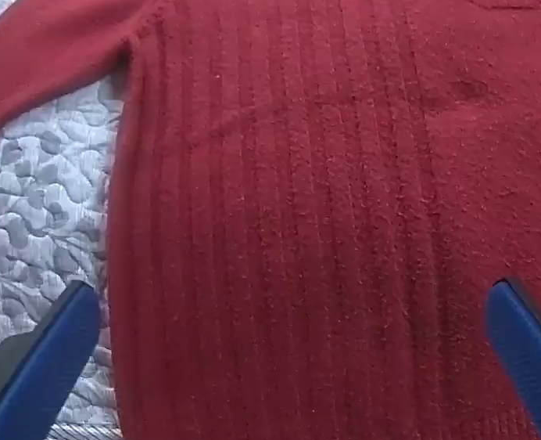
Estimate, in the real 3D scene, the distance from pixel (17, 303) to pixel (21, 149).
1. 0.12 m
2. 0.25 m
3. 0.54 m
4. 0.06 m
1. 0.12 m
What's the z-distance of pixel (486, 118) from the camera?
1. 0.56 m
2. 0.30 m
2. 0.30 m
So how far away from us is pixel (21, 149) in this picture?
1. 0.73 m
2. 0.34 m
2. 0.34 m
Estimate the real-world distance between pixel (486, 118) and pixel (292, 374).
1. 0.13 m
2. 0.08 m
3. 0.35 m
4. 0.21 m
4. 0.21 m
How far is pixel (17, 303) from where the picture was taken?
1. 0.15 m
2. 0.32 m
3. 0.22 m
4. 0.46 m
2. 0.32 m
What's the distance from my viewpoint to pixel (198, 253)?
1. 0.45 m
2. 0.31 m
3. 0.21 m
2. 0.31 m
